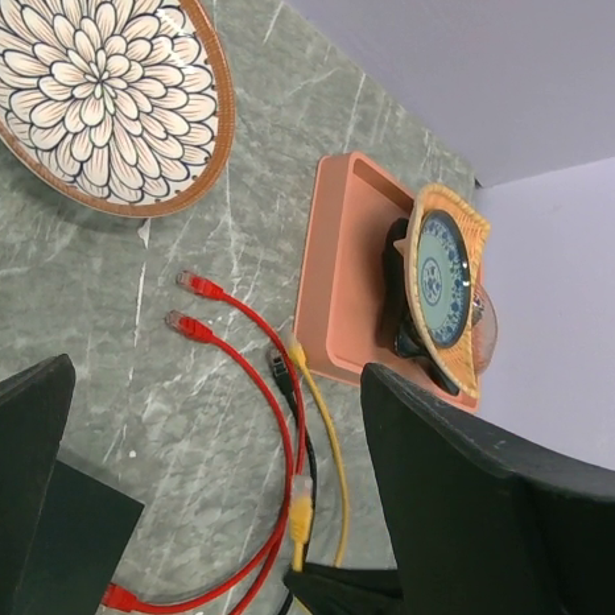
### Working right-to-left across the frame, which of the red plug near (x=193, y=283) and the yellow plug near (x=302, y=485) gets handled last, the yellow plug near (x=302, y=485) or the red plug near (x=193, y=283)?
The red plug.

### In a left-right mirrored copy of this photo, which side shows the red plug near (x=193, y=283), left or right?
Right.

